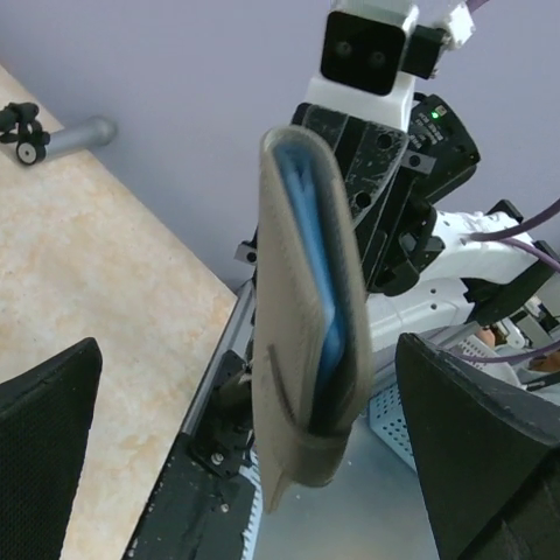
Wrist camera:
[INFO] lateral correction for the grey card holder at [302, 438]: right
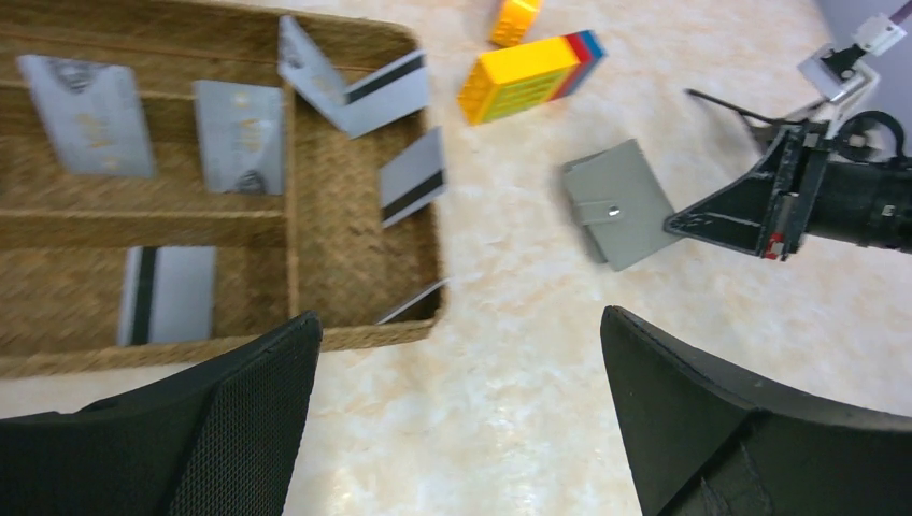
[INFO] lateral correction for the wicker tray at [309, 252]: left
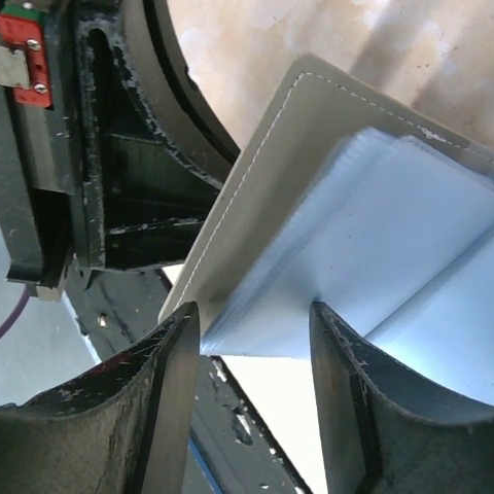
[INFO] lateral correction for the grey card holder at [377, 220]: right
